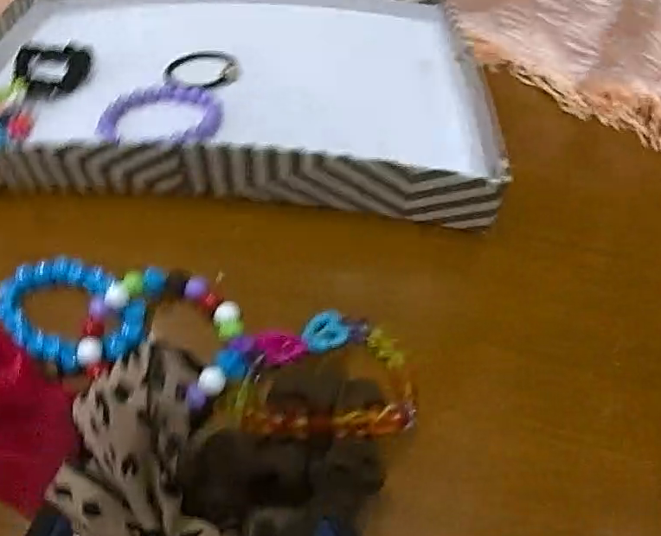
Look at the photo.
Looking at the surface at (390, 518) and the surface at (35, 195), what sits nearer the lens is the surface at (390, 518).
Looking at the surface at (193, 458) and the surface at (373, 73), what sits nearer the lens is the surface at (193, 458).
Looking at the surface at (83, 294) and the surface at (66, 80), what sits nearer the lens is the surface at (83, 294).
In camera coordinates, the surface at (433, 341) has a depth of 21.4 centimetres.
